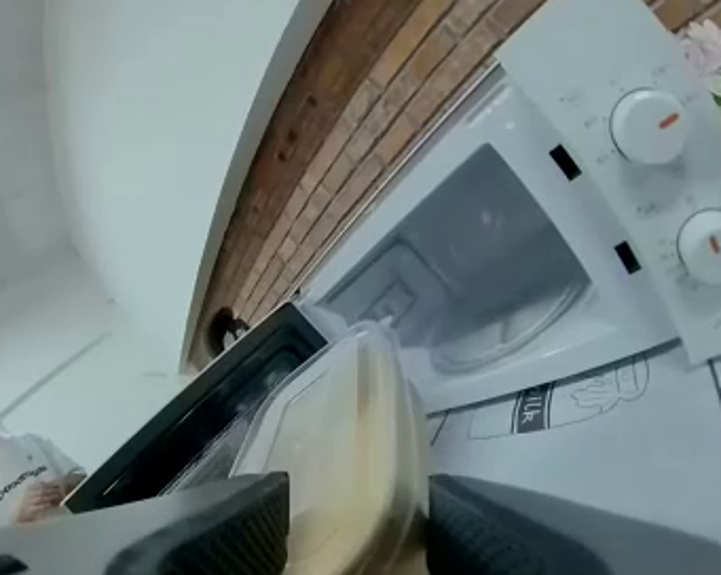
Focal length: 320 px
For the surface at (197, 75) versus the surface at (489, 345), closer to the camera is the surface at (489, 345).
Measured in 3D, the distance from the surface at (529, 466) to the surface at (197, 75) is 1.041 m.
The z-distance from the camera to the surface at (529, 466) is 0.235 m.
The difference in camera distance, the surface at (299, 362) minus the surface at (550, 432), is 0.147 m.
